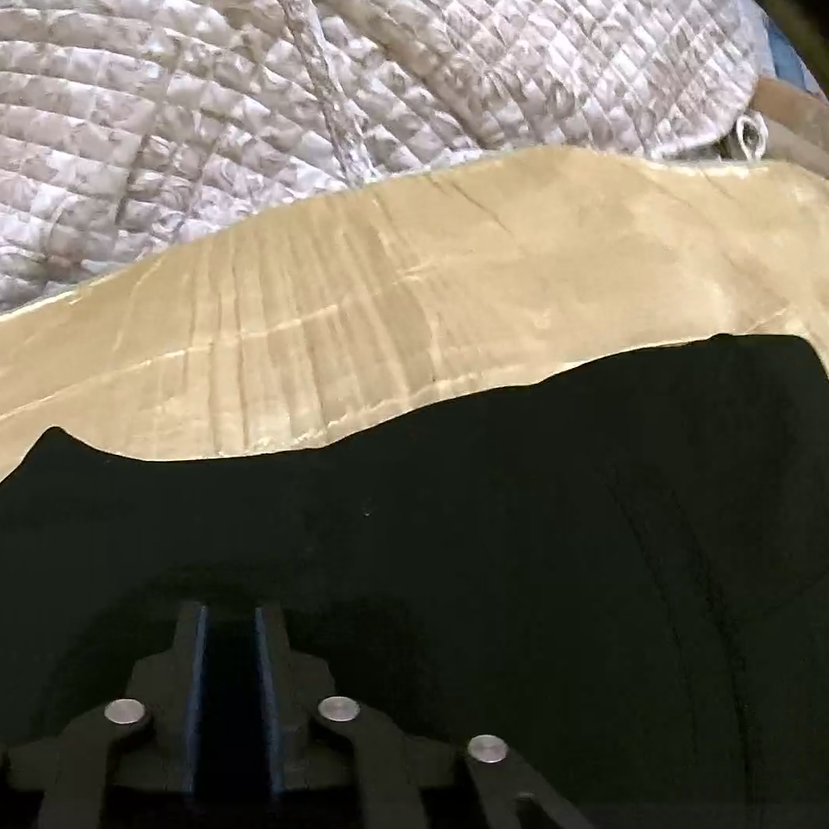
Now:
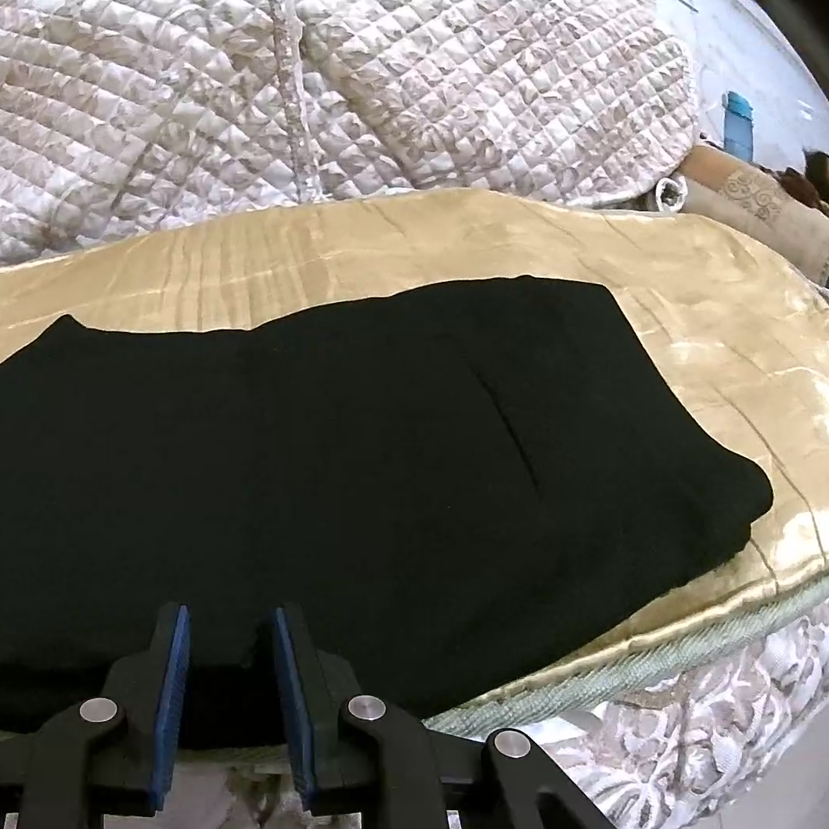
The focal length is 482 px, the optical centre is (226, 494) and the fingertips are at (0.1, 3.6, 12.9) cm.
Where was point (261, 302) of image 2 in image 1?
[330, 370]
